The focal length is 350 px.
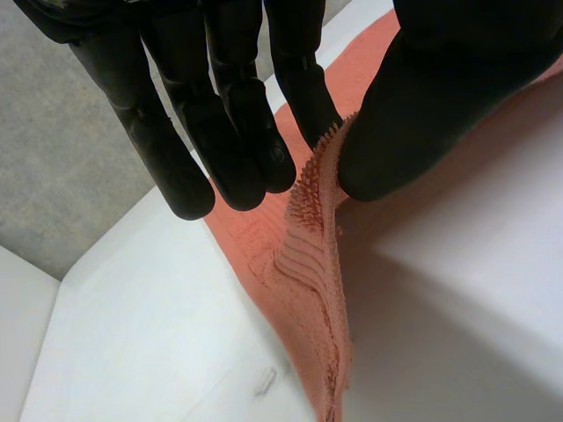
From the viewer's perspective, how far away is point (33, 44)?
548 mm

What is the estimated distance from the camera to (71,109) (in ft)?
1.948

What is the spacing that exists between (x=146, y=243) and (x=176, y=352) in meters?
0.250

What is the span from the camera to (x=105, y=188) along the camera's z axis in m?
0.652

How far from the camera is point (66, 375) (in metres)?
0.355

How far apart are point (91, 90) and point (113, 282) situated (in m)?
0.355

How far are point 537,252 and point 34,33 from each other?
710mm

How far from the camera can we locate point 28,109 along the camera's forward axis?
569 mm

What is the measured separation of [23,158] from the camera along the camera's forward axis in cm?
58.5

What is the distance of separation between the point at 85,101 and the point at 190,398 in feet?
1.859

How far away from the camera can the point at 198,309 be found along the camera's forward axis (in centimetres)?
29.3

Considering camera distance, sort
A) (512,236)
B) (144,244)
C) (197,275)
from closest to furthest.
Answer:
(512,236)
(197,275)
(144,244)

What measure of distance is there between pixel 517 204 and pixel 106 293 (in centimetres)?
45.5

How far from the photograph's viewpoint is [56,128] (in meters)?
0.593

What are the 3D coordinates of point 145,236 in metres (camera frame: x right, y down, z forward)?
(-0.200, 0.032, 0.505)

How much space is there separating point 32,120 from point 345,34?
55.9cm

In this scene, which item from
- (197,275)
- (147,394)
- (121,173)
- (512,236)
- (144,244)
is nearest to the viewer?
(512,236)

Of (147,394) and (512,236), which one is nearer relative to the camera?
(512,236)

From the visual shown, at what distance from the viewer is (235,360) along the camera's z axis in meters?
0.226

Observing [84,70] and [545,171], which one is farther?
[84,70]

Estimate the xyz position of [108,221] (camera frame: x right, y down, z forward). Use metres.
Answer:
(-0.340, 0.016, 0.672)

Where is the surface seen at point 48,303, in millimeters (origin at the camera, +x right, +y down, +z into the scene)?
(-384, 148, 563)

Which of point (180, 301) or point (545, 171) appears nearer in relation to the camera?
point (545, 171)
